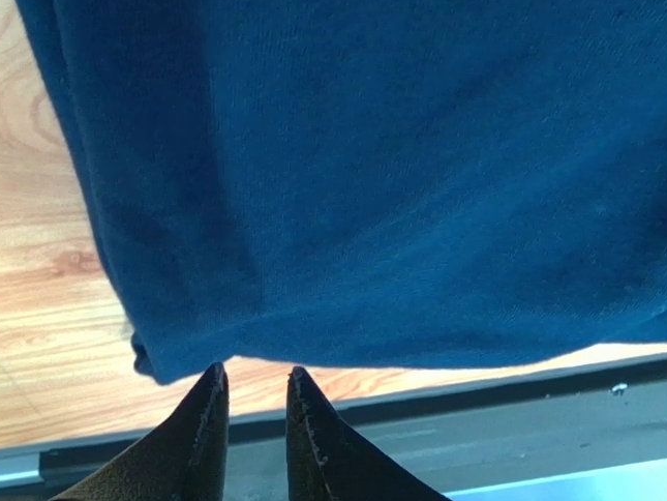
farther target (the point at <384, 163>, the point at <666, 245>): the point at <666, 245>
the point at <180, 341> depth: 18 centimeters
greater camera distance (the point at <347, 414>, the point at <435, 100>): the point at <347, 414>
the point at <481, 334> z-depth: 21 centimeters
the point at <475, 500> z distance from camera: 42 centimeters
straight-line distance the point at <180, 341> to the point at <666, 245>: 13 centimeters
